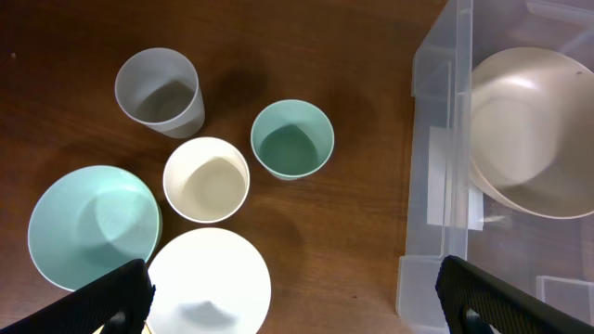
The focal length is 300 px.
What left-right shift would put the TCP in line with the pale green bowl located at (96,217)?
Left 223 millimetres.
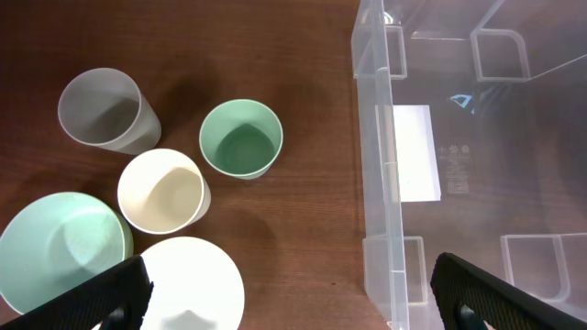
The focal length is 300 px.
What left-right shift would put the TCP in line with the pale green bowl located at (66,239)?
Left 254 millimetres.
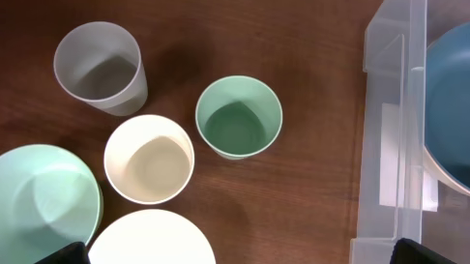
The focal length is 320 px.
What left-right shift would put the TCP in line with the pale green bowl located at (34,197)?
Left 223 millimetres.
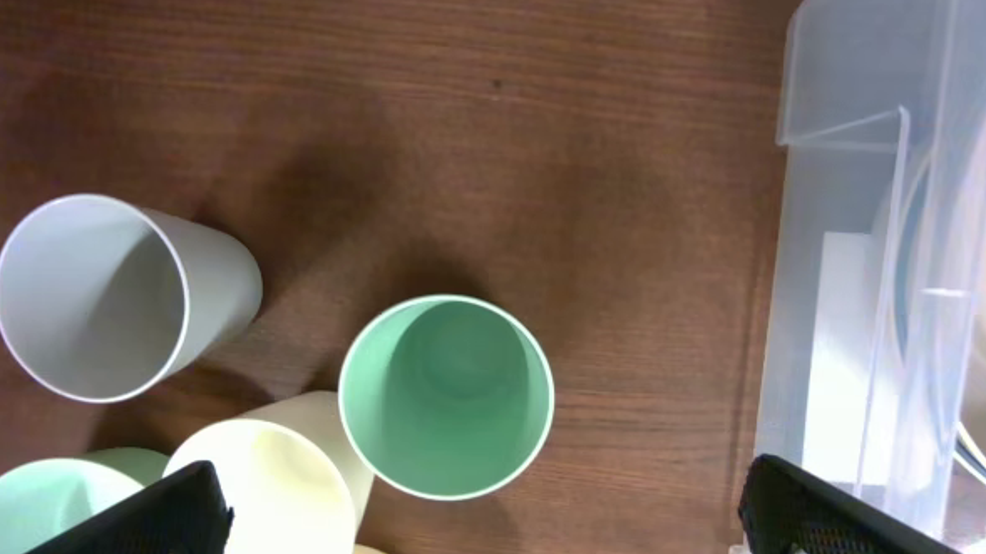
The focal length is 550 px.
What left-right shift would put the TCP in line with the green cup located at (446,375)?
Left 23 millimetres.
